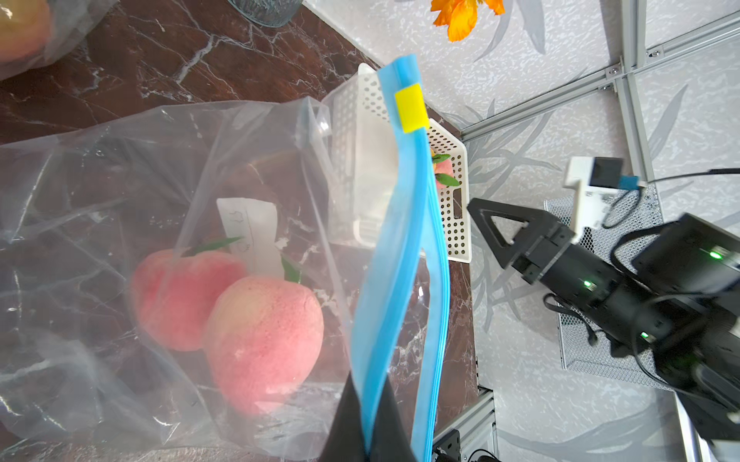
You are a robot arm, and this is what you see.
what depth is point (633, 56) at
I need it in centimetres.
It's 54.3cm away.
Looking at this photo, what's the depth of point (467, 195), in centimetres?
Close to 58.3cm.
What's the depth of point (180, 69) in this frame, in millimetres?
I'd say 290mm.
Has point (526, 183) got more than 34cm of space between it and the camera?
yes
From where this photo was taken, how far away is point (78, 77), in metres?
Depth: 0.233m.
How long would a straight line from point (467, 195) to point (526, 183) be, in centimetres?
Straight line: 27.2cm.
